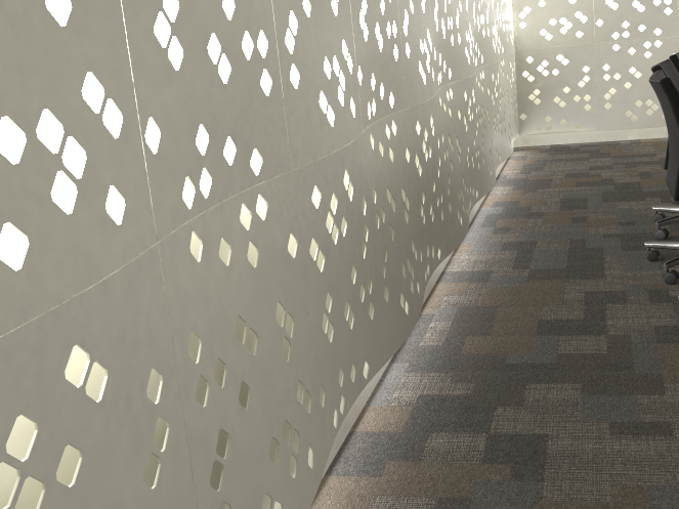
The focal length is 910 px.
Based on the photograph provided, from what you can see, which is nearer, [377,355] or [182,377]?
[182,377]

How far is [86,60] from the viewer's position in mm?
1116

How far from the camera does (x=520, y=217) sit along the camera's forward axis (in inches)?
183

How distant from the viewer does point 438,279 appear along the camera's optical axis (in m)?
3.71

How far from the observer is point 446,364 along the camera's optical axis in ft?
9.13

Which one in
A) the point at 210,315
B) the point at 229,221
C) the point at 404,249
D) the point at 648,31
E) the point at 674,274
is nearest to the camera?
the point at 210,315

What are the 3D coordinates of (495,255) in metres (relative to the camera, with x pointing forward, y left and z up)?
(3.98, -0.69, 0.00)

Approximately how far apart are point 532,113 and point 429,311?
4.00 m

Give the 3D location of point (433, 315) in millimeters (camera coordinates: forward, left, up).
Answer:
(3250, -338, -220)

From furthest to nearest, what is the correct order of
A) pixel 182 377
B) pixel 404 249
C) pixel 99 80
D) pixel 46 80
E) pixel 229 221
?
pixel 404 249 > pixel 229 221 > pixel 182 377 > pixel 99 80 > pixel 46 80

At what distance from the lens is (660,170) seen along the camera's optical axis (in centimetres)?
554

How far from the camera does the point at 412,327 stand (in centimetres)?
280

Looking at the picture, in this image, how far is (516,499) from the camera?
6.47 feet

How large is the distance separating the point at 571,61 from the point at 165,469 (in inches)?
238

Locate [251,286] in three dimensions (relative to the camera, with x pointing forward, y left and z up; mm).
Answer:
(1640, 158, -57)

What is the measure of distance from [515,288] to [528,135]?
3865 millimetres

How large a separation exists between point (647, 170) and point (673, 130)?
2.43 m

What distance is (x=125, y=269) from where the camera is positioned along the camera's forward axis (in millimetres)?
1169

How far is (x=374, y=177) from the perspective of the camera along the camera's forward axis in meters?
2.52

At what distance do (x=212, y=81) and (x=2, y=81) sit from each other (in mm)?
571

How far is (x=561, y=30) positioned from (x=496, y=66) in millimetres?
1742

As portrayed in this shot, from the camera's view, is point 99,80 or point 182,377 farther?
point 182,377

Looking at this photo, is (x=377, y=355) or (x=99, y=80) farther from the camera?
(x=377, y=355)
